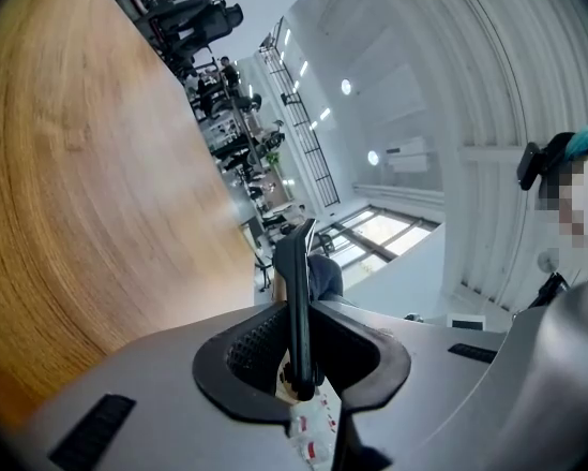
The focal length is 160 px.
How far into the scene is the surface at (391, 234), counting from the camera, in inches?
~165.2 in
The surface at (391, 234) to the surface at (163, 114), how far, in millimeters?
~5001 mm
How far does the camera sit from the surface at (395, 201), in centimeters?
~472.4 cm
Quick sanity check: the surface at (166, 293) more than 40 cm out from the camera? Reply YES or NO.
NO
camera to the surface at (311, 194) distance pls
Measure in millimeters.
~5829 mm
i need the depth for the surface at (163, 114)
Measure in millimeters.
~320 mm
